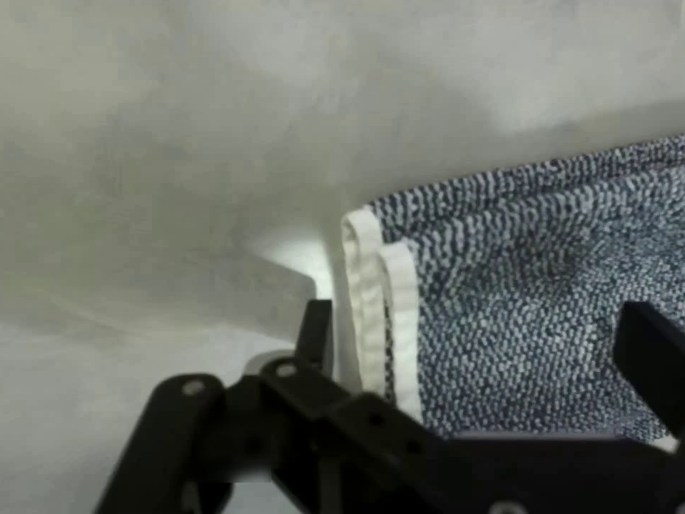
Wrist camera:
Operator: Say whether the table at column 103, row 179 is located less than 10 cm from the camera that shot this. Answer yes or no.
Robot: no
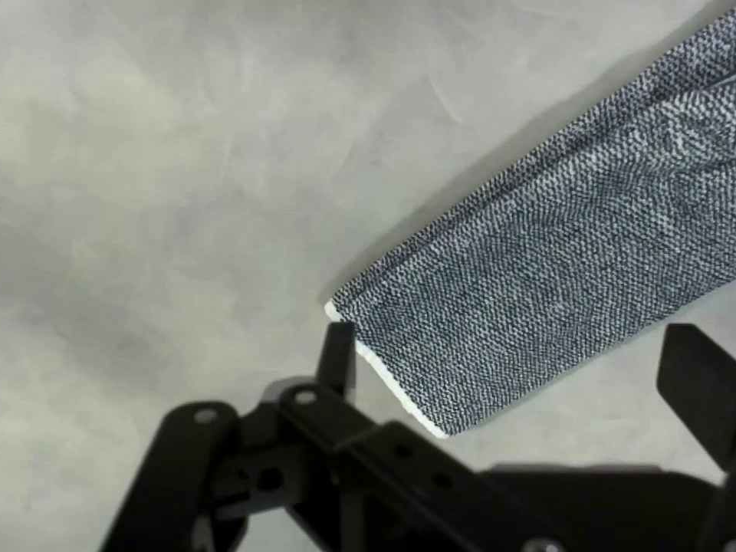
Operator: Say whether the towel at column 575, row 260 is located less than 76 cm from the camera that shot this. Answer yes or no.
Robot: yes
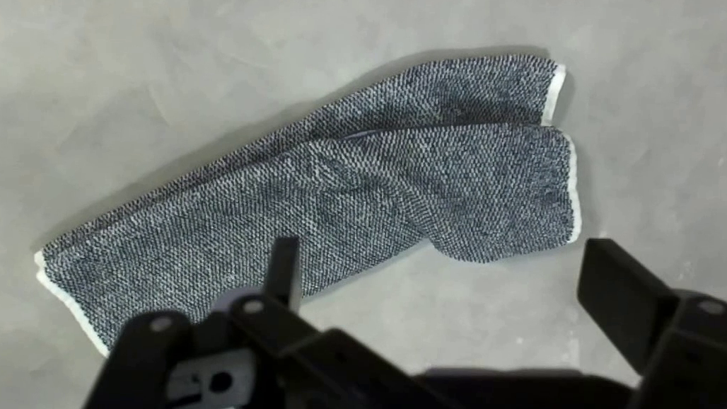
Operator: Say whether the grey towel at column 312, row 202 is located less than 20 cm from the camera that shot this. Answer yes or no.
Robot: no
